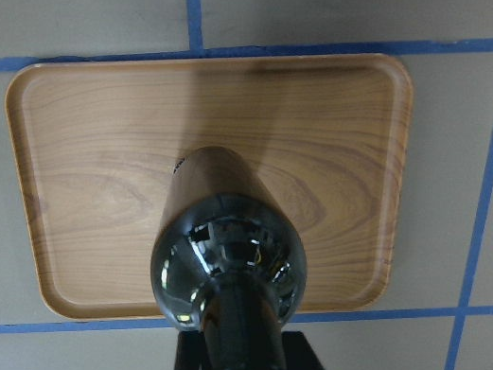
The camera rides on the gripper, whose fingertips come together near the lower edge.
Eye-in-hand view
1. How far do I shift left or right to line up with the tray seen at (103, 130)? Tell me briefly.
Just about 9.7 centimeters to the left.
2. Point the gripper at the tray seen at (103, 130): going by the camera picture, up or down? Answer in a sentence.
Shift up.
3. Measured only along the gripper's pointing direction, how far away from the fingertips is the tray seen at (103, 130)? Tell me briefly.
19.8 centimeters from the fingertips.
